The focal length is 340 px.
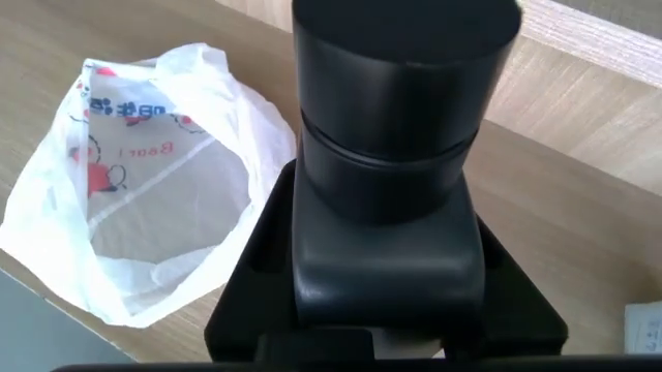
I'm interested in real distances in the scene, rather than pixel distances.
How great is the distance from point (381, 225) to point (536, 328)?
3.8 centimetres

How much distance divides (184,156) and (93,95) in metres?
0.121

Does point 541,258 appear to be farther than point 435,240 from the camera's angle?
Yes

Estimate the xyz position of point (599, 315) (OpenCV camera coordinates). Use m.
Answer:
(0.313, 0.151, 0.386)

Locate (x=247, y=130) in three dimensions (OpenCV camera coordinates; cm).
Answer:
(-8.4, -5.7, 35.2)

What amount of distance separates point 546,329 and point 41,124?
577 mm

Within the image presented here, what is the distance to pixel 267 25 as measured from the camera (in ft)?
1.829

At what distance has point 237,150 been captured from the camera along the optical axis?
13.35 inches

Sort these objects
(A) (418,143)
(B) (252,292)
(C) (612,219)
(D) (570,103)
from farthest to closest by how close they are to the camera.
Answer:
(C) (612,219), (D) (570,103), (B) (252,292), (A) (418,143)

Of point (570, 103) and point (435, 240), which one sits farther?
point (570, 103)

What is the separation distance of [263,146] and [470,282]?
324 millimetres

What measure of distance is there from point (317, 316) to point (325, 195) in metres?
0.025

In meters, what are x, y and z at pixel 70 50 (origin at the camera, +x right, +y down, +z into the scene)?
(-0.388, -0.204, 0.507)

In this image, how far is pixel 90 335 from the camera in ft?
1.112

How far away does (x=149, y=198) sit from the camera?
395 millimetres

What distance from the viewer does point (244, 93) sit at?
363 millimetres

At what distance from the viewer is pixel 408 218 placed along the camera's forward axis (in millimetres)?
70

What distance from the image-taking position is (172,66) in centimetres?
33.8

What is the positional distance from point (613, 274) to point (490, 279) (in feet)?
1.518

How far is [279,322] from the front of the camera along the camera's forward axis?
0.072 metres

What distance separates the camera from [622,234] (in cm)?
43.5

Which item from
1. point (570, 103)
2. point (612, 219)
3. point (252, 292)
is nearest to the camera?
point (252, 292)

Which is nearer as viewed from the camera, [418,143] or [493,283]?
[418,143]
